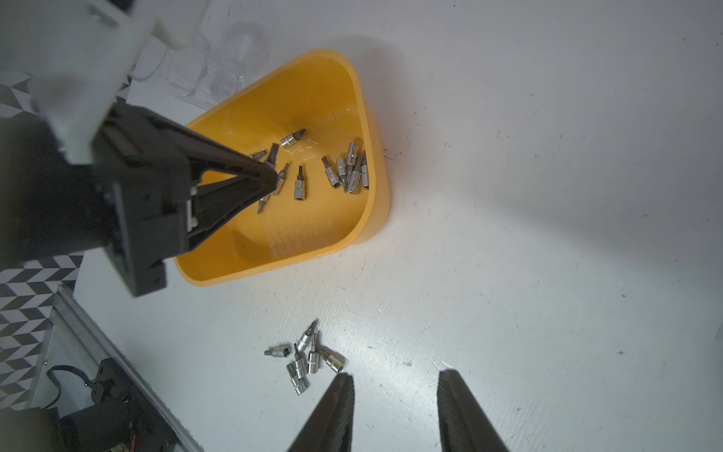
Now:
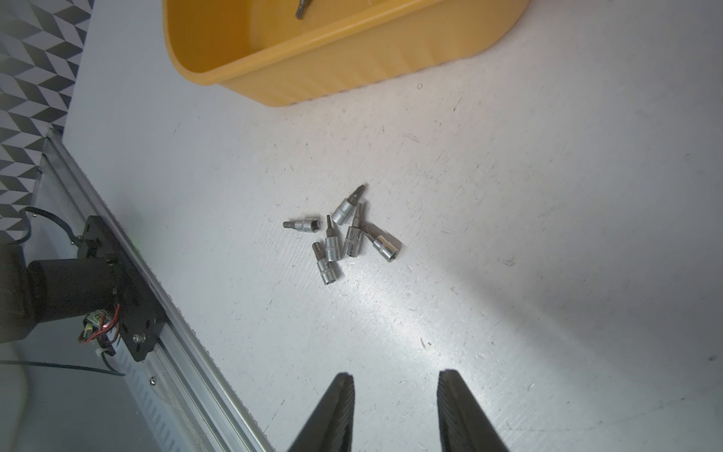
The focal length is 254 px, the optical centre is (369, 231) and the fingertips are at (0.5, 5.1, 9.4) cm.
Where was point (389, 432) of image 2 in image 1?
out of view
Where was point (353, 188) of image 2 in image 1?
[309, 322]
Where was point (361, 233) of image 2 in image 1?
[317, 355]
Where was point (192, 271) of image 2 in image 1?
[197, 396]
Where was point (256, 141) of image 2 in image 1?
[238, 292]
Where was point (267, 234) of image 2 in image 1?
[254, 359]
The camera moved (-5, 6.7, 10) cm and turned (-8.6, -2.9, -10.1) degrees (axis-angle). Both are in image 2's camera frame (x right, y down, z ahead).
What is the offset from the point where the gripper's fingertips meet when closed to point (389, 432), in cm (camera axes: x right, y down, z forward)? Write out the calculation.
In image 1: out of view, so can't triangulate
Depth ≈ 17.3 cm
Right of the camera ≈ 1.3 cm
Down from the camera ≈ 12.8 cm
From the fingertips = (right, down, depth) − fingertips = (1.3, 12.8, 17.3) − (0.5, 5.1, 9.4) = (0.8, 7.7, 7.9) cm
Would closing now pinch that exact spot? no
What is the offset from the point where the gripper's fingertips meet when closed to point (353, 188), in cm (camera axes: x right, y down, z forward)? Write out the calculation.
In image 1: (309, 322)
Lens distortion: small, but non-square pixels can throw off triangulation
Depth ≈ 18.5 cm
Right of the camera = (x − centre x) × depth ÷ focal length = (353 − 369) × 18.5 ÷ 254 = -1.2 cm
Down from the camera = (y − centre y) × depth ÷ focal length = (188 − 231) × 18.5 ÷ 254 = -3.1 cm
From the fingertips = (right, down, depth) − fingertips = (-1.2, -3.1, 18.5) − (0.5, 5.1, 9.4) = (-1.7, -8.2, 9.1) cm
Would closing now pinch that exact spot? no
